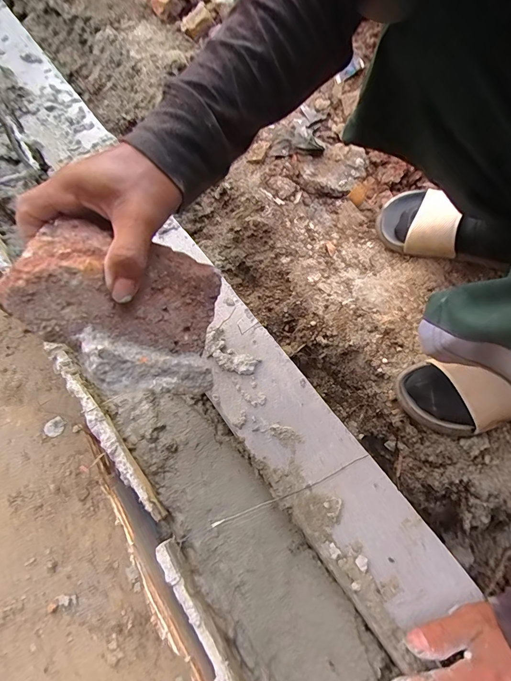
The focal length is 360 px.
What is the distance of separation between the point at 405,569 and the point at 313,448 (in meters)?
0.13

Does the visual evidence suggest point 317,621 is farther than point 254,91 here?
Yes

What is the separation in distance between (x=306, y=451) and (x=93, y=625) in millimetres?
322

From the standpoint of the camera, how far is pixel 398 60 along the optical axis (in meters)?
0.32

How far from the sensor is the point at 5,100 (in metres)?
0.57

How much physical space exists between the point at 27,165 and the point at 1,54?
33.0cm

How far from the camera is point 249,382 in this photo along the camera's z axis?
15.48 inches

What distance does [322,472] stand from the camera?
360 mm

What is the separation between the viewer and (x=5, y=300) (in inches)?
8.11

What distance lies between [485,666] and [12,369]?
0.62 metres

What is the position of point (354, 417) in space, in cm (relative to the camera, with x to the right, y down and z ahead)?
(15.3, 11.9, 55.1)

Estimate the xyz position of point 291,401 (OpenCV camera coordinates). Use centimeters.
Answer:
(3.9, 6.7, 38.8)

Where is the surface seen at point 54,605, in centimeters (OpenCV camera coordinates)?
(-23.1, 30.5, 41.2)

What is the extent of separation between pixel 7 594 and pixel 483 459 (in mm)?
612

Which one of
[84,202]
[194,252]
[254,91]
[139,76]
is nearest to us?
[84,202]

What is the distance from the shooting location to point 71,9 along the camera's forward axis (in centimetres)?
89.8

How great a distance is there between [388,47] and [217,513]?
18.56 inches

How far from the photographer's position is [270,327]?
61.0cm

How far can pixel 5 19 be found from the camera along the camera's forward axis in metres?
0.67

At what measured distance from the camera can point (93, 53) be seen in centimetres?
85.3

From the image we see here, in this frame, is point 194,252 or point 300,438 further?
point 194,252

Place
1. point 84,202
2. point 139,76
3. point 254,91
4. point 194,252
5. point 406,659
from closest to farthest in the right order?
point 84,202
point 254,91
point 406,659
point 194,252
point 139,76

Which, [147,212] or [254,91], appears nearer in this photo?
[147,212]
